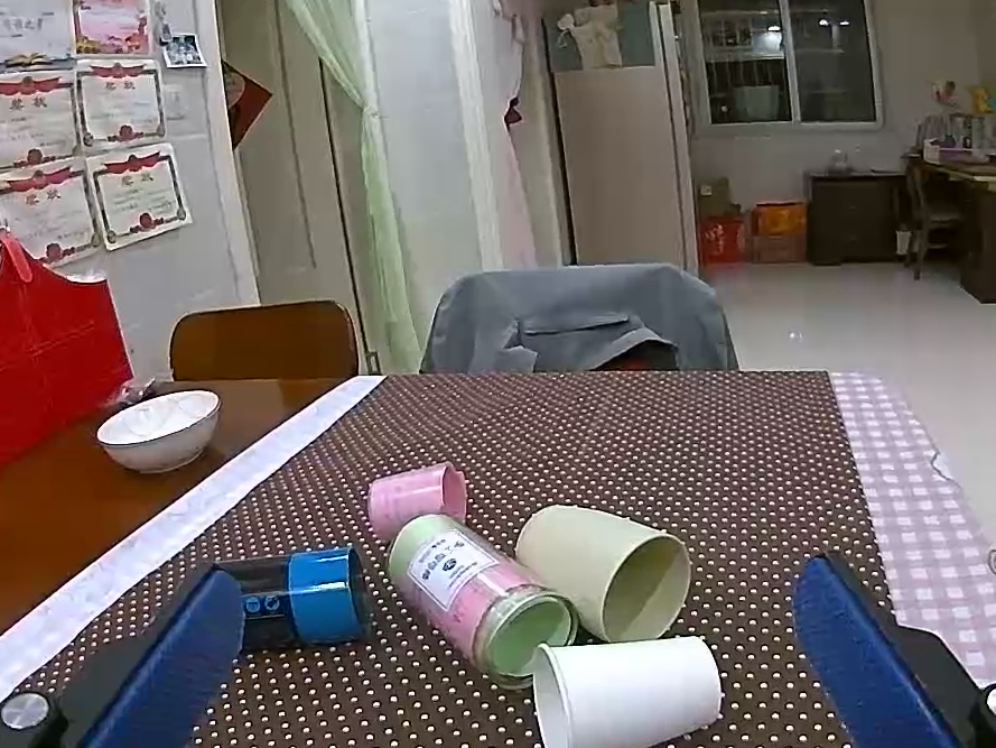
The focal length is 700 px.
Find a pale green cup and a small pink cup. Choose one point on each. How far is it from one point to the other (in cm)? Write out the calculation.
Pale green cup: at (605, 574), depth ≈ 39.2 cm
Small pink cup: at (417, 496), depth ≈ 54.2 cm
Offset across the image ≈ 13.3 cm
Depth offset = 54.2 - 39.2 = 15.0 cm
Straight-line distance = sqrt(offset across the image^2 + depth offset^2) = sqrt(13.3^2 + 15.0^2) = 20.0 cm
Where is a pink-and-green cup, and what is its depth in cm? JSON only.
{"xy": [473, 591], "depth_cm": 39.8}
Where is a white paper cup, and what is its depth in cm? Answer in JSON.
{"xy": [630, 703], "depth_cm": 31.0}
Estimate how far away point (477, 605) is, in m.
0.390
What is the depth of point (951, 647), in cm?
35.1
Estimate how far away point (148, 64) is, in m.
1.346
